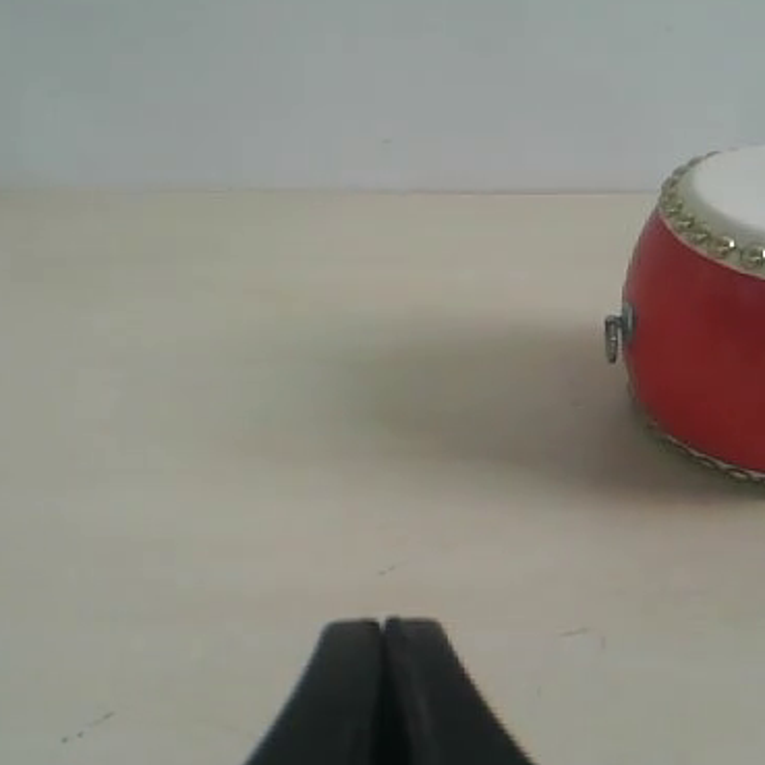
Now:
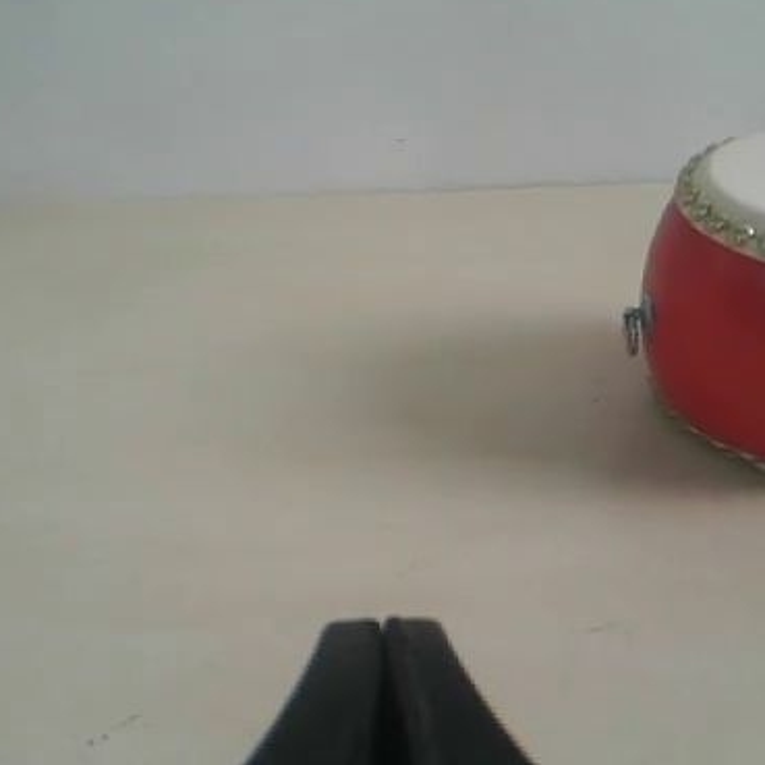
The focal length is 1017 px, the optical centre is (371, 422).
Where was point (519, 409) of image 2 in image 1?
[499, 413]
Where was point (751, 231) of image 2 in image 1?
[732, 243]
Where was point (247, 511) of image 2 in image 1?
[225, 507]
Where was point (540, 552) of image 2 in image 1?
[517, 555]
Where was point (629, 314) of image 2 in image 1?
[610, 321]
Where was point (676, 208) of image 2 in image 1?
[659, 219]
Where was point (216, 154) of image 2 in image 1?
[201, 148]
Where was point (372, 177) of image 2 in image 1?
[357, 176]
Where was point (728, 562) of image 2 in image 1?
[702, 570]
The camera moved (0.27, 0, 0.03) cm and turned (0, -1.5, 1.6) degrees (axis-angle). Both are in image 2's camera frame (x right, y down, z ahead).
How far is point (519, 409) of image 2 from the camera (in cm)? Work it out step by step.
In image 1: (499, 413)
Lens distortion: small
With the camera's turn undone = (499, 413) rotated by (0, 1.5, -1.6) degrees = (526, 409)
Disparity in x = 526 − 519 = 7 px, too small to triangulate
Depth ≈ 46.1 cm
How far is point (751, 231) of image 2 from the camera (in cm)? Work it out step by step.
In image 1: (732, 243)
Lens distortion: small
With the camera's turn undone = (732, 243) rotated by (0, 1.5, -1.6) degrees = (757, 231)
Disparity in x = 757 − 751 = 6 px, too small to triangulate
Depth ≈ 36.9 cm
